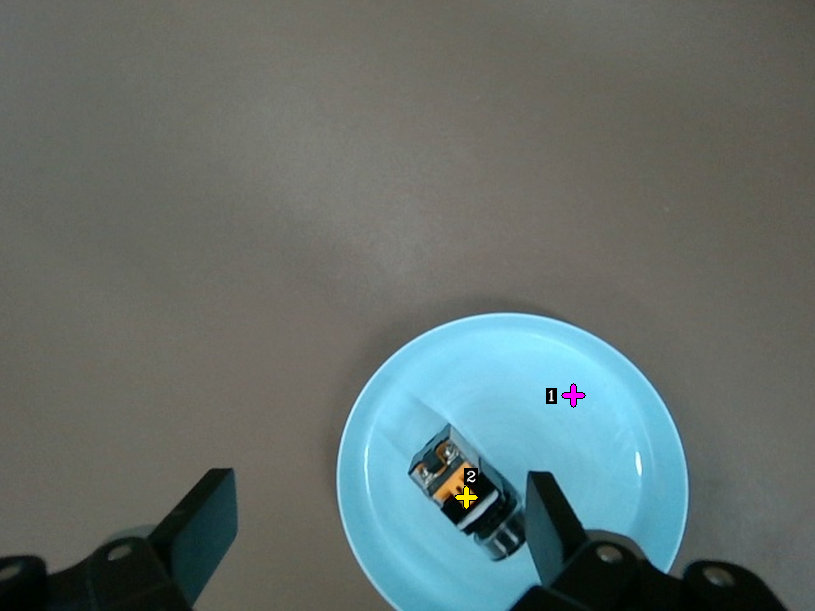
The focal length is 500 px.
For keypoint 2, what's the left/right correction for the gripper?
3.8 cm right
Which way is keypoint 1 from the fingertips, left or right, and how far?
10.1 cm right
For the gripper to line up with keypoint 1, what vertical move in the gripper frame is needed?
0.5 cm up
